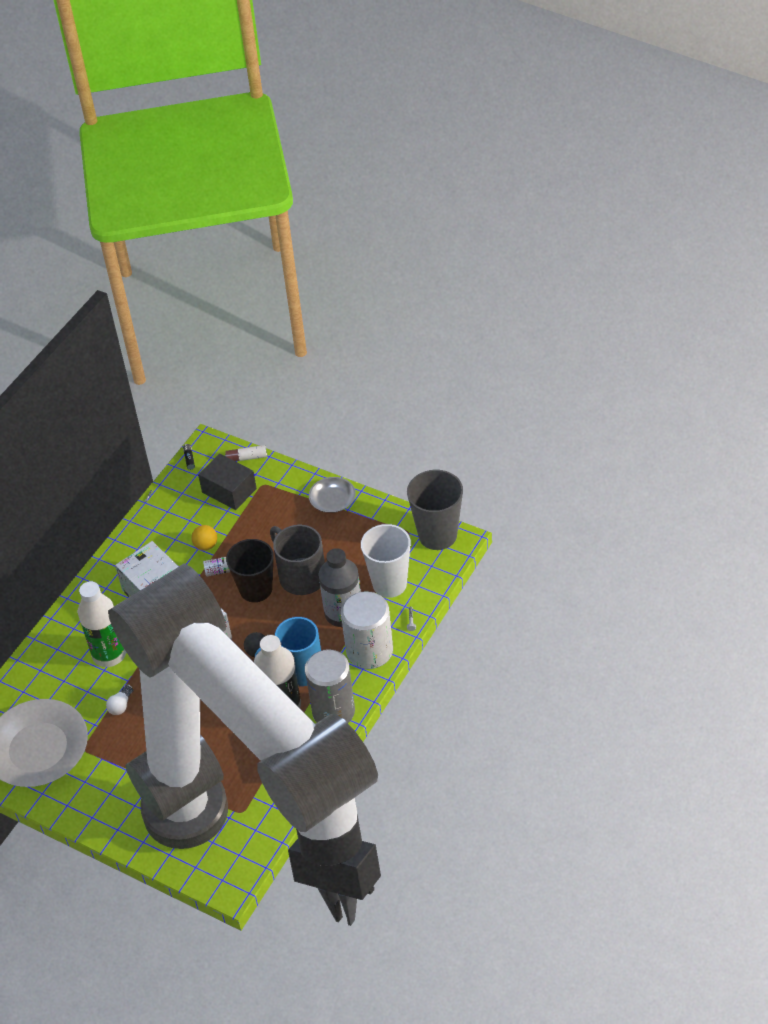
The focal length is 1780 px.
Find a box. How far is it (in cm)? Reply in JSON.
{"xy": [227, 481], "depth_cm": 300.2}
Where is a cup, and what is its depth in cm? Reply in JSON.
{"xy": [387, 558], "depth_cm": 289.2}
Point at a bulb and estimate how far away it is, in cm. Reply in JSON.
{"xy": [119, 700], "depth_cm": 274.7}
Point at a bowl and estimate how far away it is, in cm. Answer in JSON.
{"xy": [332, 494], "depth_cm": 302.6}
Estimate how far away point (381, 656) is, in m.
2.772
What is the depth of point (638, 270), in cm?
427.5
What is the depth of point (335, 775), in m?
2.031
